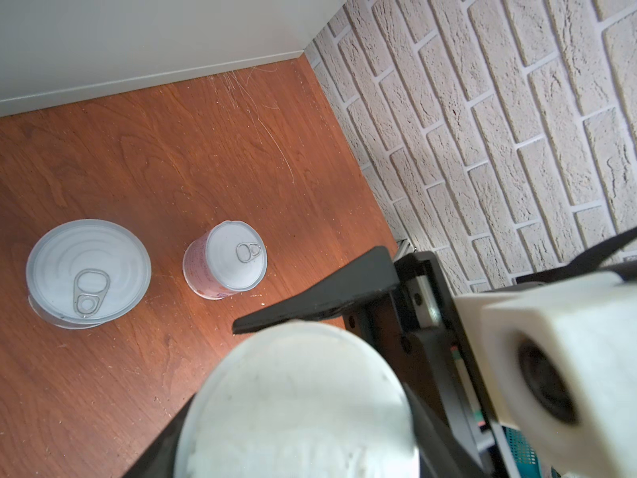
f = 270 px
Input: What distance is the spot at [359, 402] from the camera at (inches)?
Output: Approximately 2.9 inches.
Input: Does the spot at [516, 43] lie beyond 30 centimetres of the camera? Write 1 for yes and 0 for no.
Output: 1
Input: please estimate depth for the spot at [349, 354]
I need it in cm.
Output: It's 7.6 centimetres away.
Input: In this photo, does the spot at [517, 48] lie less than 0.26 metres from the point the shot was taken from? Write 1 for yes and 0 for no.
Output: 0
